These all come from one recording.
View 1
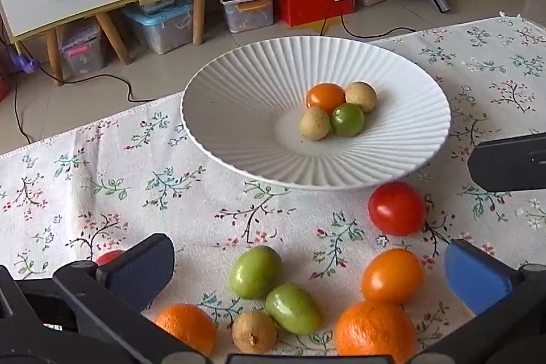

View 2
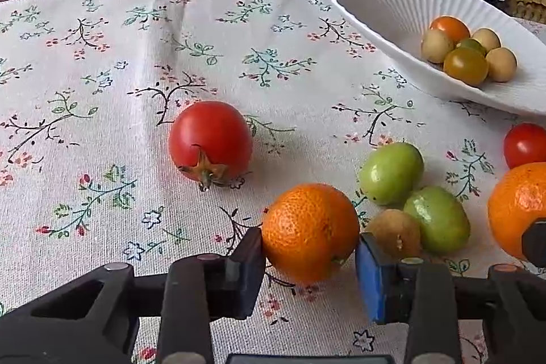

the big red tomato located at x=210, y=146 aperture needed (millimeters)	37
